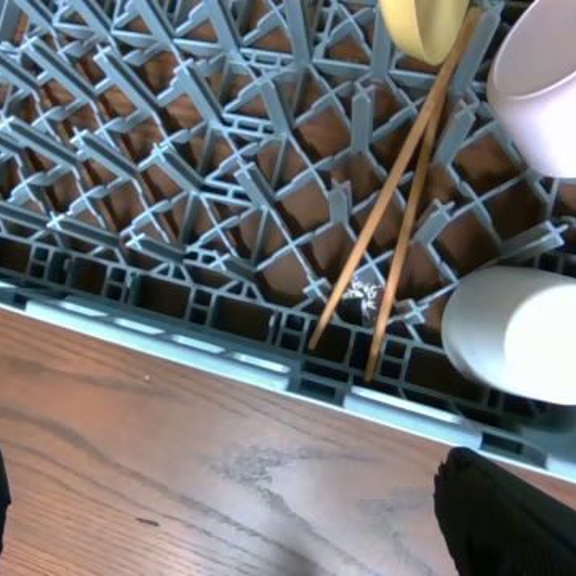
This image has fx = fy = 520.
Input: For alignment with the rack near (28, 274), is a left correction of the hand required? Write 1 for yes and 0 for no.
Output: 1
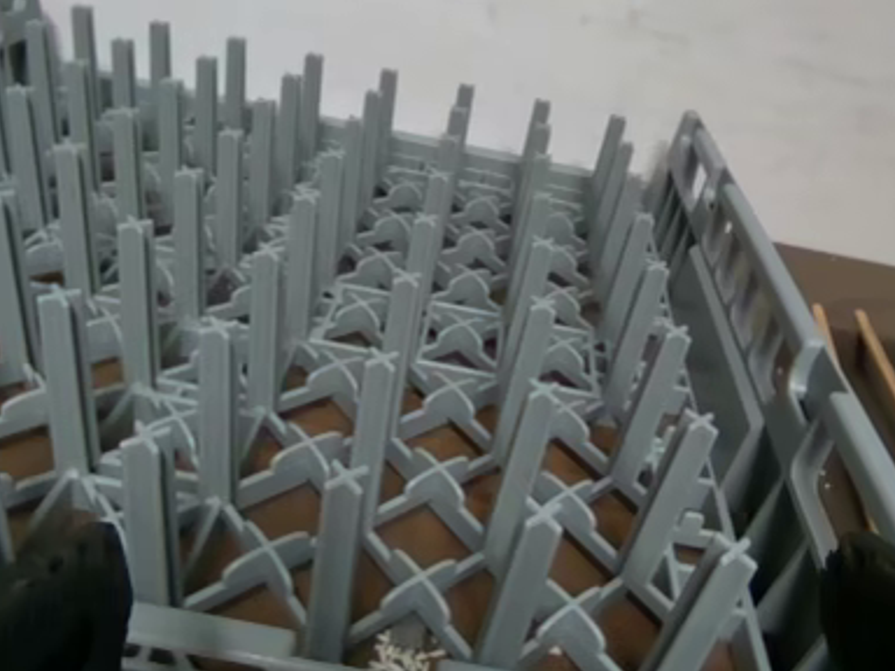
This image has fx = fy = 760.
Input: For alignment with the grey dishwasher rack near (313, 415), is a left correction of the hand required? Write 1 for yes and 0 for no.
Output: 1
